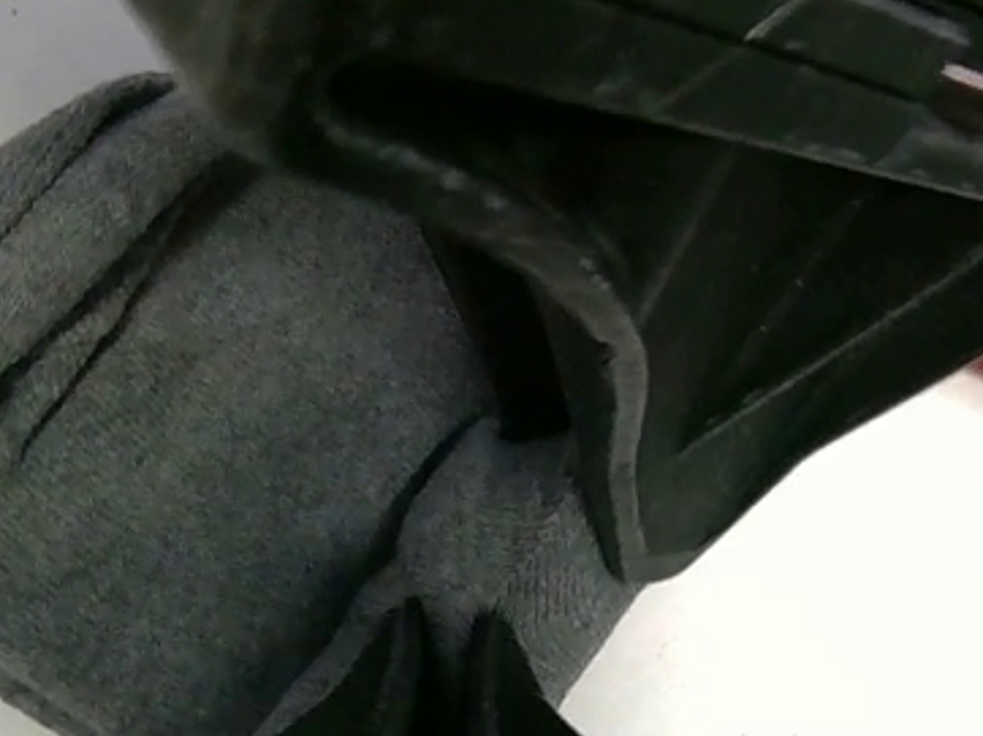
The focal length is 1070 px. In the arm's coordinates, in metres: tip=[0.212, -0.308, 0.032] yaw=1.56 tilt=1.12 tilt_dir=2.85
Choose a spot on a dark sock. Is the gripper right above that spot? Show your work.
Dark sock: pixel (93, 479)
Going straight down, the gripper lands at: (389, 643)
Offset right in the image ≈ -0.047 m
Offset up in the image ≈ 0.020 m
Image right, in the arm's axes = (cos(yaw), sin(yaw)) = (cos(1.56), sin(1.56)) = (0.011, 1.000)
Image up, in the arm's axes = (-sin(yaw), cos(yaw)) = (-1.000, 0.011)
Move = offset right × image right + offset up × image up = -0.047 × (0.011, 1.000) + 0.020 × (-1.000, 0.011) = (-0.021, -0.047) m
Target = tip + move = (0.212, -0.308) + (-0.021, -0.047) = (0.191, -0.355) m
Distance to move = √((-0.021)² + (-0.047)²) = 0.051 m
Lined up (within 0.02 m)? 0.051 ≥ 0.02, so no
